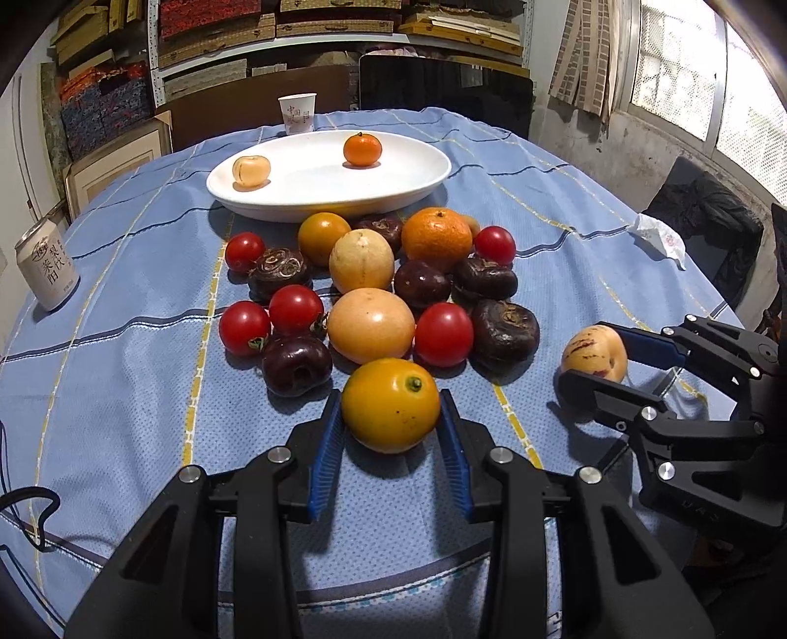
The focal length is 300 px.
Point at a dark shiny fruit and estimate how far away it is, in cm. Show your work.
Position in the image: (296, 363)
Edge pixels: (261, 368), (332, 363)
Size in the image = √((332 - 261)² + (368 - 363)²) = 71 px
Real size ≈ 3.2 cm
Depth = focal length · real size / size in the image = 300 · 3.2 / 71 = 13.5 cm
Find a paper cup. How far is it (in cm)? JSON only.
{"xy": [296, 107], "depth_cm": 42.9}
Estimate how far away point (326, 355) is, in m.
0.13
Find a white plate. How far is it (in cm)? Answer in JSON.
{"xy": [313, 178], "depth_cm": 30.0}
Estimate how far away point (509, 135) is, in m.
0.49
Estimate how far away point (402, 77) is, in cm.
236.4
